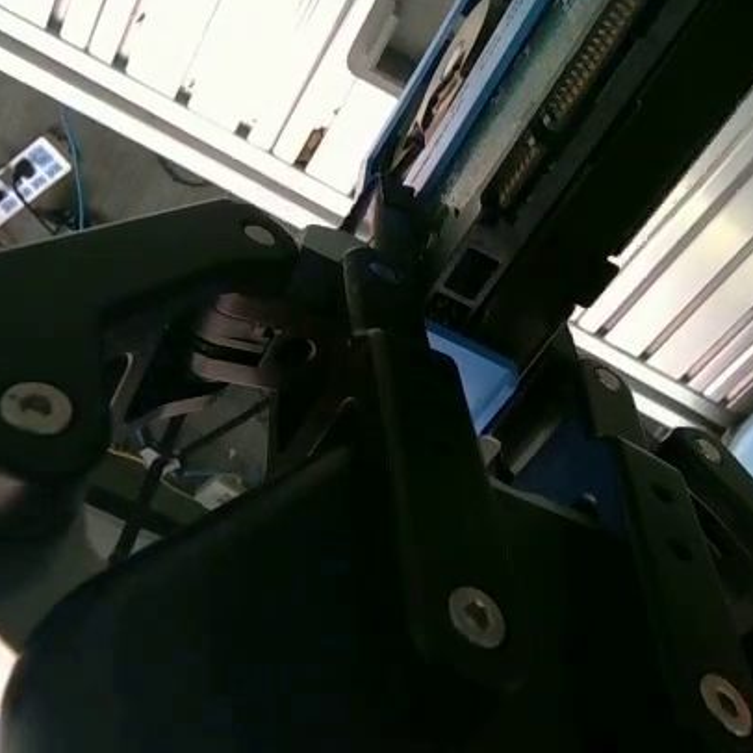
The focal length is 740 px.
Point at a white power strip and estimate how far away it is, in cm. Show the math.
Pixel: (52, 167)
Opposite edges: (3, 168), (32, 204)
Size in the image = √((32 − 3)² + (204 − 168)²) = 46 px
True size ≈ 8.0 cm
Distance from the camera = focal length × true size ÷ size in the image = 740 × 8.0 ÷ 46 = 128.7 cm
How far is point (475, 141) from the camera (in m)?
0.14
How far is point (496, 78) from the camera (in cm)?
13.7
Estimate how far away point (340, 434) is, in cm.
9.3
